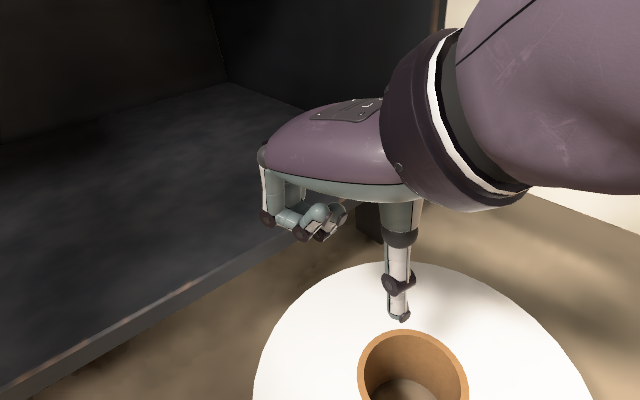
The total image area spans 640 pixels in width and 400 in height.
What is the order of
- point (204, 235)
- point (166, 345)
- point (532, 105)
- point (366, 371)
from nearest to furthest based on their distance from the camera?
point (532, 105) < point (366, 371) < point (204, 235) < point (166, 345)

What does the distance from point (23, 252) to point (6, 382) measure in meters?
0.182

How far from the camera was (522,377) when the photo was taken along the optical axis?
259 millimetres

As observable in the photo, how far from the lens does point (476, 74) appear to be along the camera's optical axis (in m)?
0.083

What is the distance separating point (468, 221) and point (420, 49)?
0.482 meters

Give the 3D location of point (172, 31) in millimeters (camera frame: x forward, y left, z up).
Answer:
(783, 352, 402)

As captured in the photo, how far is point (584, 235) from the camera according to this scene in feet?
1.584

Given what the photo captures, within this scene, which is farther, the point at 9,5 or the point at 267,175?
the point at 9,5

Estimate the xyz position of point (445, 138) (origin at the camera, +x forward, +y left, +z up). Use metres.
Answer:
(0.097, -0.037, 0.018)

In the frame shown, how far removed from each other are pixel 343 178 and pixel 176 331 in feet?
1.256

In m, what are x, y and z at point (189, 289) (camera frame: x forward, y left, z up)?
(0.314, 0.125, -0.086)

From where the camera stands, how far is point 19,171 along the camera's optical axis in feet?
1.840

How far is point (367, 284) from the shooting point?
34.8 cm

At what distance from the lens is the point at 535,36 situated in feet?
0.216

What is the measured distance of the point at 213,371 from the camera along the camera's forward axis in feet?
1.214

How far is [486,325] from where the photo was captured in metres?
0.297

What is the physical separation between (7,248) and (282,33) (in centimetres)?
53.0

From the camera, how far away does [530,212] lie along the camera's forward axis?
0.535 metres

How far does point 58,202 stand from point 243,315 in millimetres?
308

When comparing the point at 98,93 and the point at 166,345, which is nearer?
the point at 166,345

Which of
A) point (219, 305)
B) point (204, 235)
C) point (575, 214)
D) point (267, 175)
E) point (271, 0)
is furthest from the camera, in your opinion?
point (271, 0)

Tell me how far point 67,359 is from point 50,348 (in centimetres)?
1.8

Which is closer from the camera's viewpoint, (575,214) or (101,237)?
(101,237)
